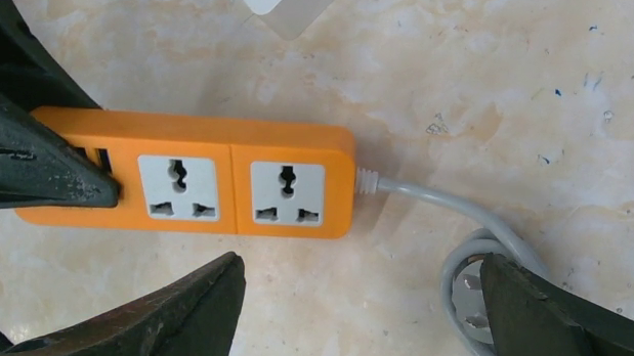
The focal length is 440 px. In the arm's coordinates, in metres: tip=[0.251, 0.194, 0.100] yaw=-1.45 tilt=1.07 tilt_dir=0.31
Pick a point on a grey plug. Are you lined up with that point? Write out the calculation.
Grey plug: pixel (470, 300)
Going straight down, the gripper lands at: (423, 267)
Gap right in the picture ~ 0.025 m
Gap up in the picture ~ -0.017 m
Picture right, in the arm's axes = (cos(yaw), sin(yaw)) = (cos(-1.45), sin(-1.45)) = (0.121, -0.993)
Picture up, in the arm's axes = (-sin(yaw), cos(yaw)) = (0.993, 0.121)
Move = gap right * picture right + gap up * picture up = 0.025 * (0.121, -0.993) + (-0.017) * (0.993, 0.121) = (-0.014, -0.027) m
New position = tip + move = (0.251, 0.194) + (-0.014, -0.027) = (0.237, 0.167) m
Length of the move = sqrt((-0.014)**2 + (-0.027)**2) = 0.030 m
Lined up (within 0.02 m)? 0.030 >= 0.02, so no
